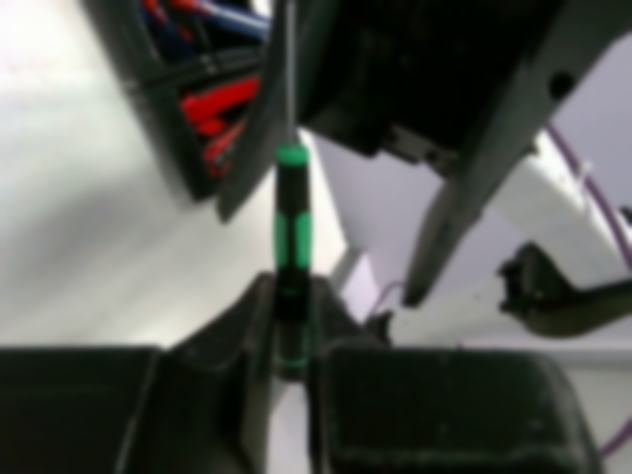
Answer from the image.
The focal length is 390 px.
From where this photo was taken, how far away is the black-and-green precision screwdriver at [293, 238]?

12.7cm.

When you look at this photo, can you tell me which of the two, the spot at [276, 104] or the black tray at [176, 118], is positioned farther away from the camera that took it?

The black tray at [176, 118].

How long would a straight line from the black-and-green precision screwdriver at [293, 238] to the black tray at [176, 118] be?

30.6cm.

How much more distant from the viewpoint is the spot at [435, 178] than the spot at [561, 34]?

65.0cm.

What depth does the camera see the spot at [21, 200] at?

28.2cm.

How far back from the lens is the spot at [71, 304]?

30.4cm.

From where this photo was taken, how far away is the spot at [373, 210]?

84.4cm.

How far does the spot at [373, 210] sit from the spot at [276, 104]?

73.8cm.

